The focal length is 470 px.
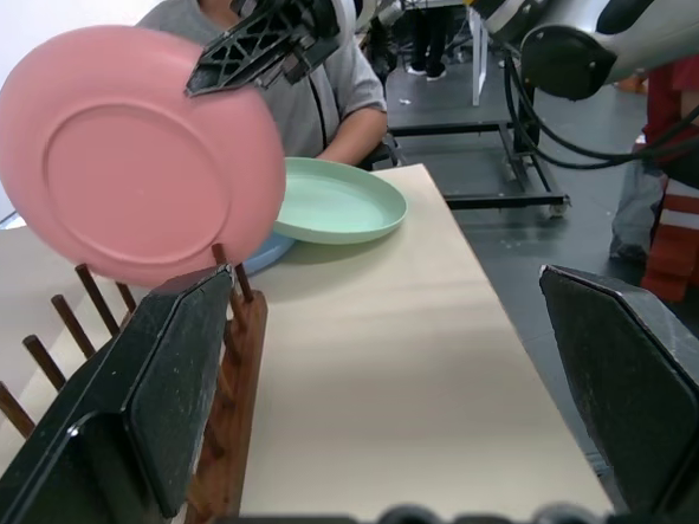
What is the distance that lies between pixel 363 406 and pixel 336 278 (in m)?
0.149

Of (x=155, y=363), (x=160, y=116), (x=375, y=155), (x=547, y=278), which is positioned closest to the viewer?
(x=155, y=363)

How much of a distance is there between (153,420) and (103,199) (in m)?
0.289

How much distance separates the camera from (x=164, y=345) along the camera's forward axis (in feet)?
0.225

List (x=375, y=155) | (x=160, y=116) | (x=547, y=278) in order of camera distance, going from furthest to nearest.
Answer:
(x=375, y=155) → (x=160, y=116) → (x=547, y=278)

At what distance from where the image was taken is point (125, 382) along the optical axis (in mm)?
62

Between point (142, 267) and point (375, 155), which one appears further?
point (375, 155)

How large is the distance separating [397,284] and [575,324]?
0.325 meters

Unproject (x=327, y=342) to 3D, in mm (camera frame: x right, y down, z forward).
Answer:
(-17, 62, 359)

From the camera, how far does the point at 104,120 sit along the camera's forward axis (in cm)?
28.0

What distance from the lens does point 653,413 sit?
67mm

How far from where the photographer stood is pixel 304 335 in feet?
1.211

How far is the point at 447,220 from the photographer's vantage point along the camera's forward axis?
49.8 cm

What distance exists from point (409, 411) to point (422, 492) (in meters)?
0.055

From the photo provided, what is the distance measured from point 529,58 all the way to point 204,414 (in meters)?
0.319

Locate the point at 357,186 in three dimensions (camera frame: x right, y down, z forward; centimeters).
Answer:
(1.1, -9.7, 59.5)

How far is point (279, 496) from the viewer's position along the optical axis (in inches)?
10.20

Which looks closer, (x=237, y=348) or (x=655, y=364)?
(x=655, y=364)

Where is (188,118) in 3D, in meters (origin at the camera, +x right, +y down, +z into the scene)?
(-0.097, -0.086, 0.278)

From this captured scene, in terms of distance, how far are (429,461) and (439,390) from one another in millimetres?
54

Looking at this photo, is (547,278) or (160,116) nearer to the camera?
(547,278)

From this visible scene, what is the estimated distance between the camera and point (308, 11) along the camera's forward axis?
0.281 m

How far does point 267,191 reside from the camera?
32.8 centimetres
